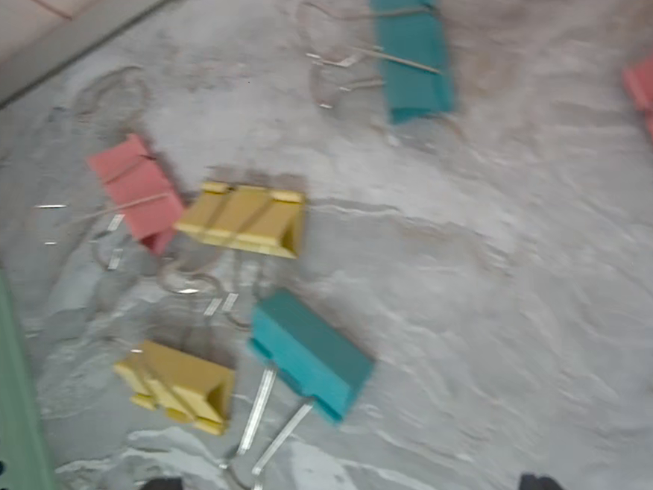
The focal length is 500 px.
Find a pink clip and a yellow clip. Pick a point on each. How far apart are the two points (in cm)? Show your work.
Pink clip: at (141, 192), depth ≈ 23.2 cm
Yellow clip: at (176, 381), depth ≈ 21.1 cm
Difference in the image plane ≈ 7.9 cm
Depth difference = 23.2 - 21.1 = 2.1 cm
Total distance = sqrt(difference in the image plane^2 + depth difference^2) = sqrt(7.9^2 + 2.1^2) = 8.2 cm
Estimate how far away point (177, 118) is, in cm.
24.2
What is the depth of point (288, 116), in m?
0.220
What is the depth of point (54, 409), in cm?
25.9
